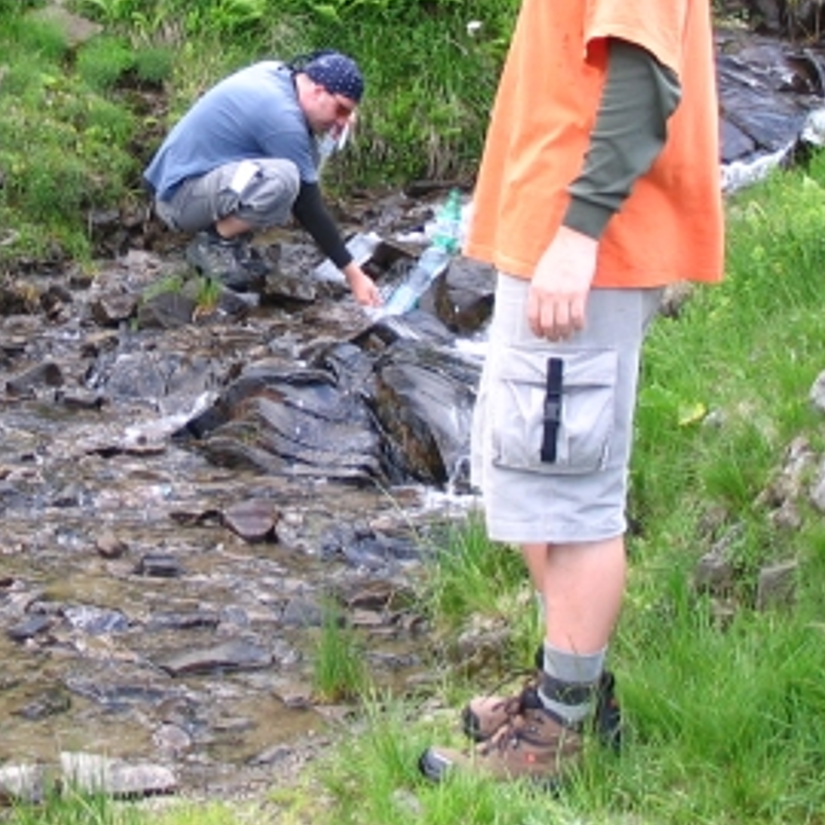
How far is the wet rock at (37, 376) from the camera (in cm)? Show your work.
Endpoints: (5, 389), (62, 371)
True size ≈ 30.1 cm
Apparent size = √((62 - 5)² + (389 - 371)²) = 60 px
Focal length ≈ 1850 px
Depth = focal length × true size / apparent size = 1850 × 30.1 / 60 = 928.1 cm
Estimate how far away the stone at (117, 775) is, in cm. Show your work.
Endpoints: (58, 769), (178, 787)
True size ≈ 34.1 cm
Apparent size = √((178 - 58)² + (787 - 769)²) = 121 px
Depth = focal length × true size / apparent size = 1850 × 34.1 / 121 = 521.4 cm
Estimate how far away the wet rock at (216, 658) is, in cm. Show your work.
Endpoints: (161, 662), (274, 656)
True size ≈ 38.3 cm
Apparent size = √((274 - 161)² + (662 - 656)²) = 113 px
Depth = focal length × true size / apparent size = 1850 × 38.3 / 113 = 627.0 cm
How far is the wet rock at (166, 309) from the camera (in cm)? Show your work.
Endpoints: (136, 306), (198, 306)
True size ≈ 33.4 cm
Apparent size = 198 - 136 = 62 px
Depth = focal length × true size / apparent size = 1850 × 33.4 / 62 = 996.6 cm
